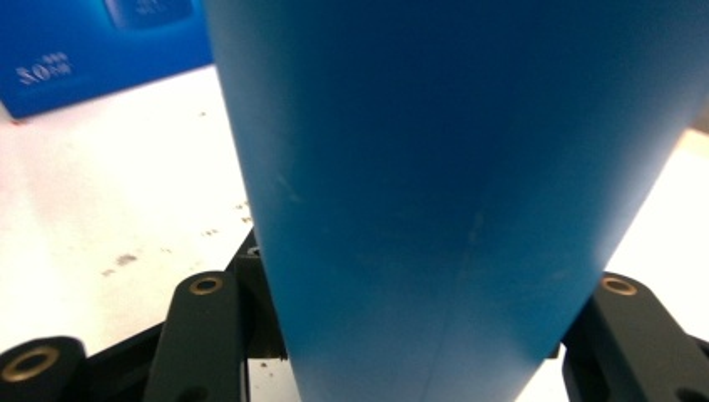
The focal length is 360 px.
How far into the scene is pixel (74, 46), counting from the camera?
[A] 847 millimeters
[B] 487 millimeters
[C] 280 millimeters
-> [C]
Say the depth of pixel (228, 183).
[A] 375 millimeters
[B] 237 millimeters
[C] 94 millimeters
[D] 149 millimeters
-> [B]
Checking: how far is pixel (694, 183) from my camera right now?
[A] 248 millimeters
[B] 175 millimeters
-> [A]
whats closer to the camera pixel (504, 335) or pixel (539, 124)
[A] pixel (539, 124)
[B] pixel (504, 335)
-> [A]
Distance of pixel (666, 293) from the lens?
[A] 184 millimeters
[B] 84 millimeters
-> [A]
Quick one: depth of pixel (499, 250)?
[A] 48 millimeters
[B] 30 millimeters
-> [A]
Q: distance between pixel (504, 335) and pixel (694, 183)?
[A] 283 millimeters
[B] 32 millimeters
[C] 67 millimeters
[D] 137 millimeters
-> [A]
